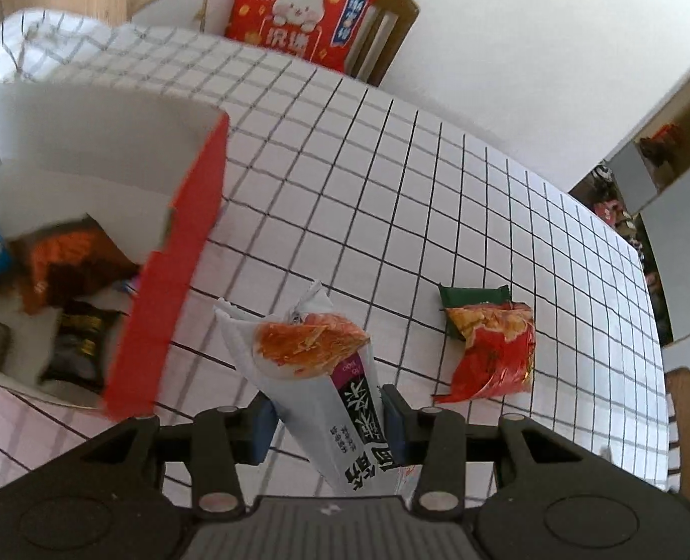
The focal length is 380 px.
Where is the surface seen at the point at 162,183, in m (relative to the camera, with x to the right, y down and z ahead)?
(-0.157, -0.086, 0.292)

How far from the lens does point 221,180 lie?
276 millimetres

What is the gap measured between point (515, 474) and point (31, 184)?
0.414 metres

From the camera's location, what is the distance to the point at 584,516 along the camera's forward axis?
0.044 metres

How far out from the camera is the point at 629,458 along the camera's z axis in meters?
0.336

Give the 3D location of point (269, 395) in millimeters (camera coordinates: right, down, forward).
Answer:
(-25, 38, 118)

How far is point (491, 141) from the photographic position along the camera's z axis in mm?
1140

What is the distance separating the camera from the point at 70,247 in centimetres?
20.4

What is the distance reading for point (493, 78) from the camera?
94.8cm

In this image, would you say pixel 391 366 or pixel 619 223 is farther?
pixel 619 223

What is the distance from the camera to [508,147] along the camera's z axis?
1140 millimetres

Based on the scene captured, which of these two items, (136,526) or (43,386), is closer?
(136,526)

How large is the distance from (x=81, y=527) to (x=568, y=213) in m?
0.624

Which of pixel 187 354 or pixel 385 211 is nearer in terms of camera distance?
pixel 187 354

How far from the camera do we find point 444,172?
0.437m

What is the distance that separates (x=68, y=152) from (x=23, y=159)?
71 millimetres

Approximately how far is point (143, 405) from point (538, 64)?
119.6 centimetres

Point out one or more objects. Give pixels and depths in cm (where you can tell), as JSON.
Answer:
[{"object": "white snack packet", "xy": [312, 369], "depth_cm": 11.8}, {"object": "green packet", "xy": [471, 299]}, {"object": "checked tablecloth", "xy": [383, 168], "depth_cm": 40.4}, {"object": "red snack bag", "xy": [491, 354], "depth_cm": 26.7}, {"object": "orange-brown packet", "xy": [66, 264], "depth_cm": 19.8}]
